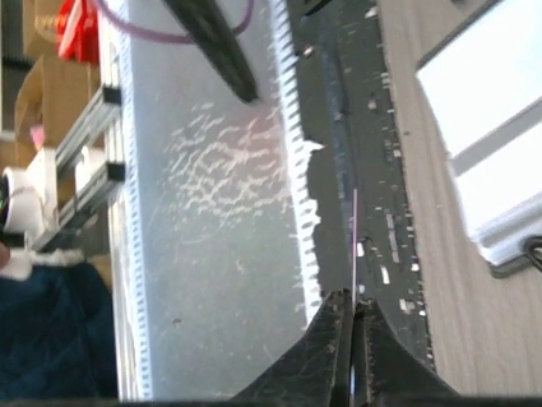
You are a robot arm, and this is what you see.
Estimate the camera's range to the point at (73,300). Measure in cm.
About 108 cm
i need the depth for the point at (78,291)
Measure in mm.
About 1095 mm
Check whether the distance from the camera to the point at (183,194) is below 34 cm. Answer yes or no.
No
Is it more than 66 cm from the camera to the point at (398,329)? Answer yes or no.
No
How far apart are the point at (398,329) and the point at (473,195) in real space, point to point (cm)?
About 12 cm
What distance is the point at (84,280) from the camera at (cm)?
About 111 cm
